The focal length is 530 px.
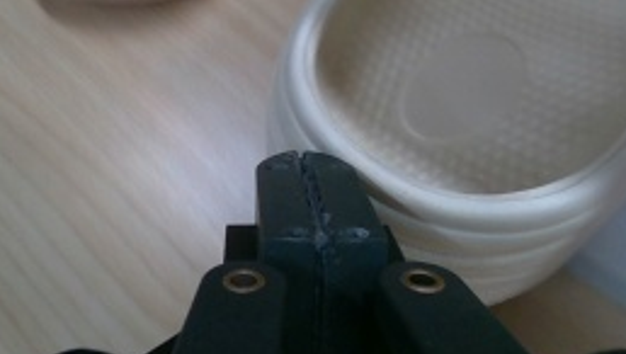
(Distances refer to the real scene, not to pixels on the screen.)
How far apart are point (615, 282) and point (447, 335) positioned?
10.8 centimetres

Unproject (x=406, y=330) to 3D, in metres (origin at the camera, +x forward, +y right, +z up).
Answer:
(0.066, 0.011, -0.019)

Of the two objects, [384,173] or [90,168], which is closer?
[384,173]

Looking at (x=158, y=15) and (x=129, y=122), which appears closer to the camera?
(x=129, y=122)

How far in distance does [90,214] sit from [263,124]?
0.06m

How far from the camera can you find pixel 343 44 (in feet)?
0.48

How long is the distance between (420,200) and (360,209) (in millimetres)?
22

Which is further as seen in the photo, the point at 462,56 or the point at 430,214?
the point at 462,56

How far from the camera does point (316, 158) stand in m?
0.11

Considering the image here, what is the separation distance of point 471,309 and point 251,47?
0.15 meters

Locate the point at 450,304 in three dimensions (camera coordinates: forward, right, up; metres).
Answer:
(0.071, 0.018, -0.016)

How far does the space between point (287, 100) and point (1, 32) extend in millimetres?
145

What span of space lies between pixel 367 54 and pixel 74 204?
0.10m

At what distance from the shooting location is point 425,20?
148 millimetres

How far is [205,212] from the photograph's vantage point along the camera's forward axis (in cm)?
16.4

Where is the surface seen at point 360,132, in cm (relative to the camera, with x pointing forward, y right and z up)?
(13.2, 1.1, 1.1)

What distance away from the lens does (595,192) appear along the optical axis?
4.01 inches

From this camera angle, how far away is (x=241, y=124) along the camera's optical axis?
0.588ft

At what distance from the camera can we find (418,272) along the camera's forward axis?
77mm

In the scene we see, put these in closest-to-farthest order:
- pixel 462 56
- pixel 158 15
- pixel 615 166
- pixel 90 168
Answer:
1. pixel 615 166
2. pixel 462 56
3. pixel 90 168
4. pixel 158 15

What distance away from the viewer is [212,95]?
0.18m

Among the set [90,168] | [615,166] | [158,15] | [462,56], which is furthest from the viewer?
[158,15]

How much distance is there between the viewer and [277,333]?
0.06m
